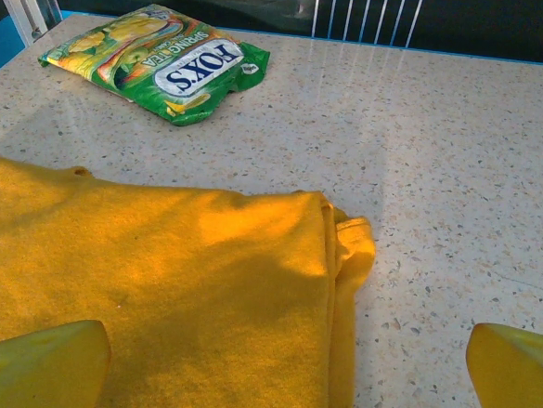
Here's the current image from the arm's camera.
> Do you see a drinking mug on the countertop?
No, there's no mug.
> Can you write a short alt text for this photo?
A folded yellow cloth and a green bag of Fox's lie on a speckled pale countertop.
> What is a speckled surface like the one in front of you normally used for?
It is used as a worktop for placing things and working on them.
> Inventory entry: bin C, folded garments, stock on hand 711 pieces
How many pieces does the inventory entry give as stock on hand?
711 pieces
> Please tell me the depth of the yellow tee at (161, 276) as seen from the camera. Roughly is fine. Don't use digits.
six inches
> Depth to the surface at (193, 99), please. Roughly is fine. Don't use digits.
eleven inches
